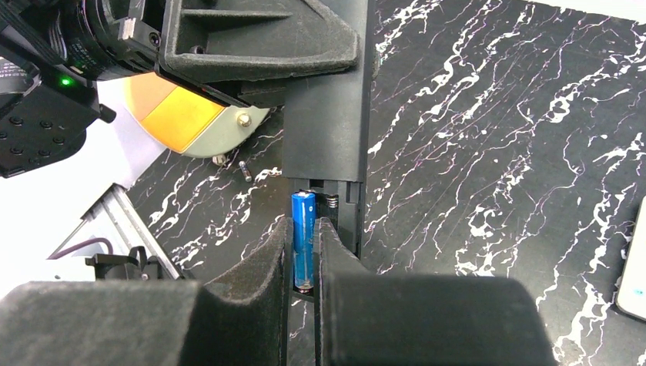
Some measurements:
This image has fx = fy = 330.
How much farther into the scene does point x=436, y=114 lie than point x=358, y=99? (Unit: metres) Tell me briefly. Point x=436, y=114 sits 0.378 meters further back.
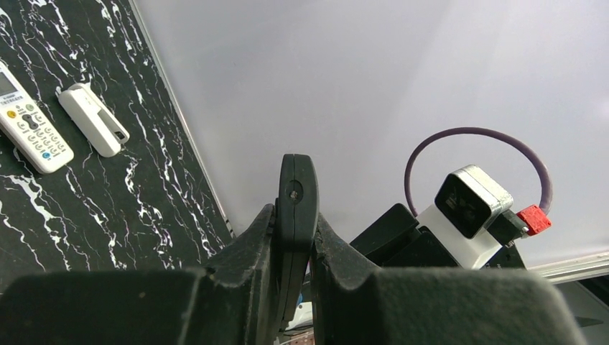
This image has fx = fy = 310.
How much farther into the scene does point x=77, y=144 lie than point x=23, y=190? (Unit: metres) Tell me briefly. Point x=77, y=144 sits 0.088 meters further back.
